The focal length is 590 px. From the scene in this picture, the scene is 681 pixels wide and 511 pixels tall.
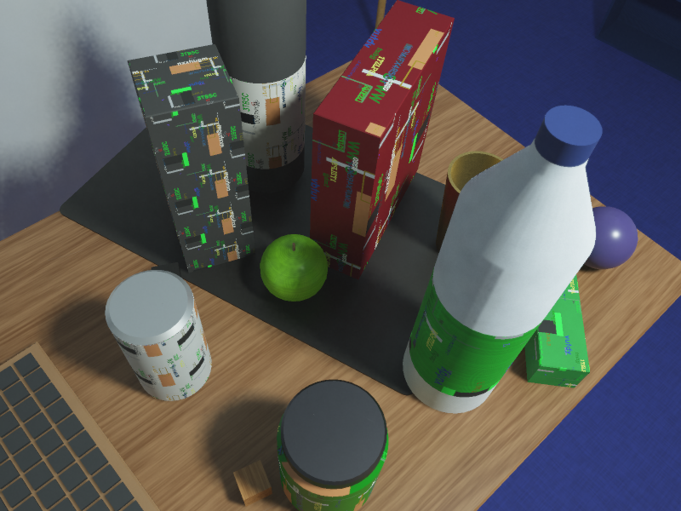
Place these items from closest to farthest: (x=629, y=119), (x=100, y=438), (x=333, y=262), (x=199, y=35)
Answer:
(x=100, y=438)
(x=333, y=262)
(x=199, y=35)
(x=629, y=119)

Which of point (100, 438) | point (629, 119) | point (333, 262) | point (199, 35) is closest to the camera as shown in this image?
point (100, 438)

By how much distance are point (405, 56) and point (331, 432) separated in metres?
0.313

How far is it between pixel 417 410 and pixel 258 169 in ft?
0.991

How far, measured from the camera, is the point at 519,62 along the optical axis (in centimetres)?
223.8

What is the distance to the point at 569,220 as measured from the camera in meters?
0.333

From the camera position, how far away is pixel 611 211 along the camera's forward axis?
0.604 metres

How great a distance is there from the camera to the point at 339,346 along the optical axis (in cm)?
57.0

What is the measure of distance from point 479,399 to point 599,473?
1.060 meters

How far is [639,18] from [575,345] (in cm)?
230.1

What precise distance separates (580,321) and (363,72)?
0.307 m

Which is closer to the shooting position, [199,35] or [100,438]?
[100,438]

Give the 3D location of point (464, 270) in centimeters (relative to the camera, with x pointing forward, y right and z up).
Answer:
(37.6, 7.9, -0.9)

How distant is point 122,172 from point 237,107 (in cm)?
27.9

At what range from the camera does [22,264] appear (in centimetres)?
60.3

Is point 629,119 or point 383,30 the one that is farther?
point 629,119

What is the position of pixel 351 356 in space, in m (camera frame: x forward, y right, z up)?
(0.564, 0.011, -0.097)

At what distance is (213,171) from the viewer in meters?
0.503

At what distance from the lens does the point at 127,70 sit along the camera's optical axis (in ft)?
2.953

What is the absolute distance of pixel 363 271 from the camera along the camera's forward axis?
62.0 centimetres

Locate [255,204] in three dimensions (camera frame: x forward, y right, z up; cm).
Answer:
(66.2, -9.5, 5.7)

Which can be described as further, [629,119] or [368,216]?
[629,119]

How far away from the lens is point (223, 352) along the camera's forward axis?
562mm
